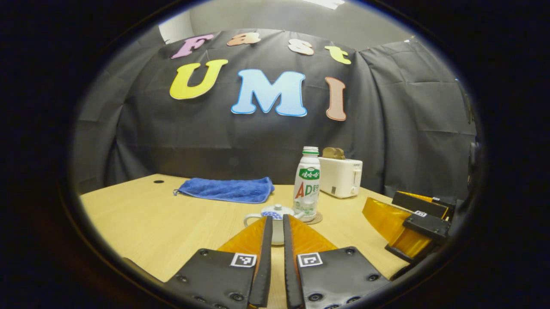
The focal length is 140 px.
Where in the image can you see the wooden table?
(141, 222)

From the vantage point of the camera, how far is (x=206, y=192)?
0.45 m

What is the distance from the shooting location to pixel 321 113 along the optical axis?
2.323 feet

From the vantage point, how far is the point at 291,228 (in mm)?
109

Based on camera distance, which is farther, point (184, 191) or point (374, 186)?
point (374, 186)

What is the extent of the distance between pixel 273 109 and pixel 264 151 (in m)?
0.26

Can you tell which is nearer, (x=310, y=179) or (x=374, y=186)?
(x=310, y=179)

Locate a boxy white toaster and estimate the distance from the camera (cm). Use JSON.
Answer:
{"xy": [341, 177], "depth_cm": 49.8}

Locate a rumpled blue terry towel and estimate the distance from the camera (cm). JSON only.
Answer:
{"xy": [227, 189], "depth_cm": 47.5}

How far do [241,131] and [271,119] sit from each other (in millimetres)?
171

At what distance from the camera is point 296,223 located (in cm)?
12.0

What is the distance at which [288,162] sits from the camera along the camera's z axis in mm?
701

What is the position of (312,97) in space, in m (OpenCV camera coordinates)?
(0.215, -0.388, 0.694)

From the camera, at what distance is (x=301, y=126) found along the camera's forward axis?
2.278 feet

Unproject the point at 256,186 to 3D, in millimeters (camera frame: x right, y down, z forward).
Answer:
(-73, 135, 526)

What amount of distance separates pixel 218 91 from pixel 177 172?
576 mm

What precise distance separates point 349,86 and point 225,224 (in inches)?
42.14

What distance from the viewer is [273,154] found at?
69.0 cm

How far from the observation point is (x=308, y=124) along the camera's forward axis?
69.9cm

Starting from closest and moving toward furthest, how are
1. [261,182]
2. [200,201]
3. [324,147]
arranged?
[200,201] → [261,182] → [324,147]
